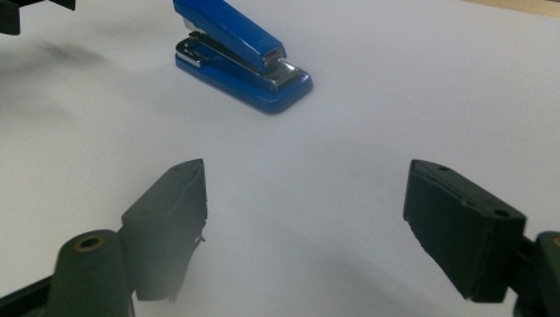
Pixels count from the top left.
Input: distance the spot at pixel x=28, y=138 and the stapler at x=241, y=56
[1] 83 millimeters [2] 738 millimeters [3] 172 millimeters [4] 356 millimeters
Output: 3
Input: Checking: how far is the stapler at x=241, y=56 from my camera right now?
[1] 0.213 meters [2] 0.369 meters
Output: 1
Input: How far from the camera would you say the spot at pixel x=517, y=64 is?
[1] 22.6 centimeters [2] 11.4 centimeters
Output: 1
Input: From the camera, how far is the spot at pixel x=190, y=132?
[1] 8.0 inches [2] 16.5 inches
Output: 1
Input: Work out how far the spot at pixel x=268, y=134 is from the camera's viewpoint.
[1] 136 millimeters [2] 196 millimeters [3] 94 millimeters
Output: 2
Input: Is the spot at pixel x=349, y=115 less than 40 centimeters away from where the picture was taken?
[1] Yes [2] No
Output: 1
